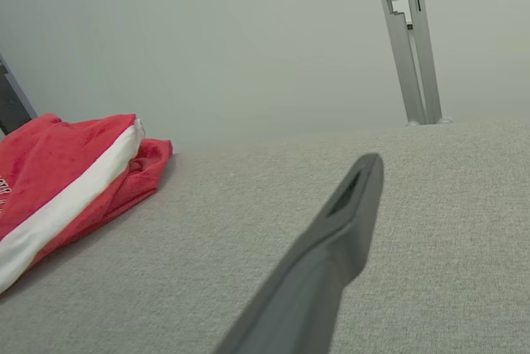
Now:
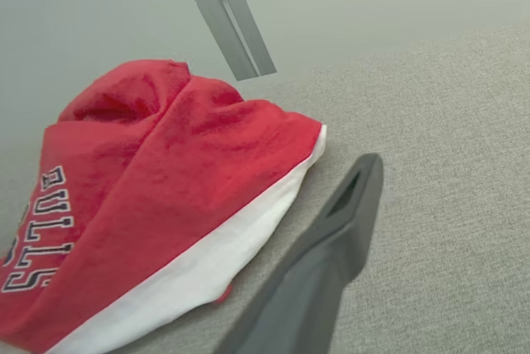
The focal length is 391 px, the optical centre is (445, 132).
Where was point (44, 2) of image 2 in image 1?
[278, 35]
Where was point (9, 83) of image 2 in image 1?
[236, 92]
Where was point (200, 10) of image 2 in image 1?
[392, 56]
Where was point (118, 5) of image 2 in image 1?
[331, 44]
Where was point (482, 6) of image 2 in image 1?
out of view
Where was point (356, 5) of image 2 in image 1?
[526, 67]
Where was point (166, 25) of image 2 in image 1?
[363, 65]
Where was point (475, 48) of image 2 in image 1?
out of view
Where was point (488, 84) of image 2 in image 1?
out of view
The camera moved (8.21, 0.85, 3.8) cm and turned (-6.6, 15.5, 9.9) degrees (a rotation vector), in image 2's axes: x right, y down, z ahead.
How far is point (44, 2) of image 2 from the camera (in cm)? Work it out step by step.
In image 1: (278, 35)
Lens distortion: too large to triangulate
Depth by eye ≈ 60.2 cm
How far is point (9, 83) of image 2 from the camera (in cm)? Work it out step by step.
In image 1: (236, 92)
Lens distortion: too large to triangulate
Depth by eye ≈ 65.2 cm
